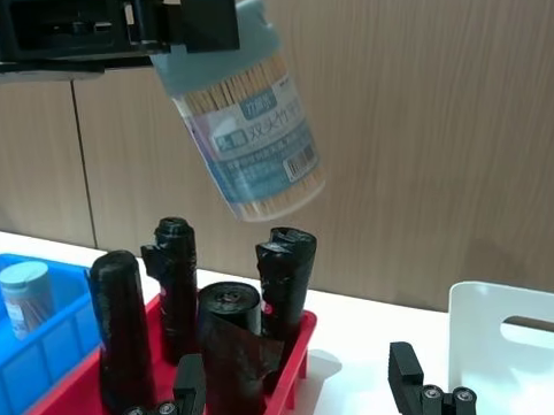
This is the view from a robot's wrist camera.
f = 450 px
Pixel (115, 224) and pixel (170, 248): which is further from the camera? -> Pixel (115, 224)
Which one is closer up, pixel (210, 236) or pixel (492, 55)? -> Pixel (492, 55)
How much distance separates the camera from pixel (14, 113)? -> About 28.2 inches
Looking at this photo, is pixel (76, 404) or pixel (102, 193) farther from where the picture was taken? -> Pixel (102, 193)
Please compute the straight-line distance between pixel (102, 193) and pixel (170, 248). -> About 12.9 inches
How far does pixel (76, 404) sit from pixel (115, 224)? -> About 15.4 inches
